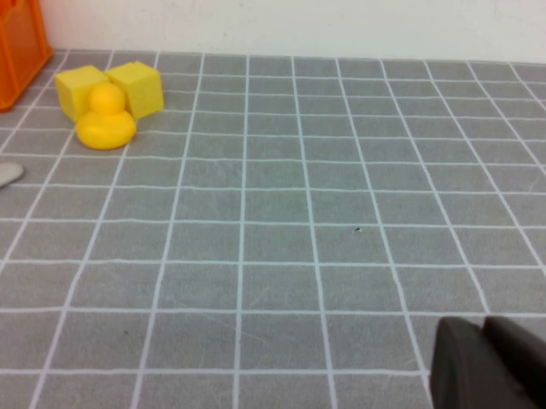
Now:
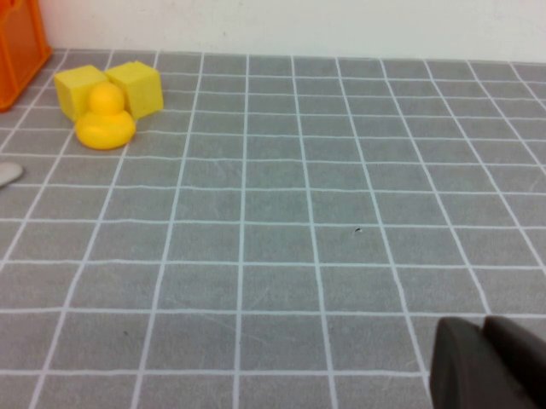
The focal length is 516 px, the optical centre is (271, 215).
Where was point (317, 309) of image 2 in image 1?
[317, 308]
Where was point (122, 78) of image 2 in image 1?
[122, 79]
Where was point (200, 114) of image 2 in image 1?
[200, 114]
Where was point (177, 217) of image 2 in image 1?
[177, 217]
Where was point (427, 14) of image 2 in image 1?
[427, 15]
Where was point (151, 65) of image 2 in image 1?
[151, 65]
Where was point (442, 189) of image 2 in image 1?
[441, 189]
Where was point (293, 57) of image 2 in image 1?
[293, 57]
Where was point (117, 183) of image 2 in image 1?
[117, 183]
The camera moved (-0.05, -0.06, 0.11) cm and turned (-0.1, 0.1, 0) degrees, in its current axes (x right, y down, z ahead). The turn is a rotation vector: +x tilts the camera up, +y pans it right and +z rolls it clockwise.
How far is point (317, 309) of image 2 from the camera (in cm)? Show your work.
Match in image 1: (317, 308)
Lens distortion: small
Corrected for the turn = (317, 308) rotated by (0.1, -0.1, 0) degrees = (316, 307)
Disparity in y = 307 - 309 = -2 px, too small to triangulate
Estimated depth: about 30.9 cm
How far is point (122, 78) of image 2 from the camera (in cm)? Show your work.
Match in image 1: (122, 79)
Lens distortion: small
Corrected for the turn = (122, 79) rotated by (0.1, -0.1, 0) degrees = (121, 78)
Disparity in x = 121 - 122 = -1 px, too small to triangulate
Estimated depth: about 43.5 cm
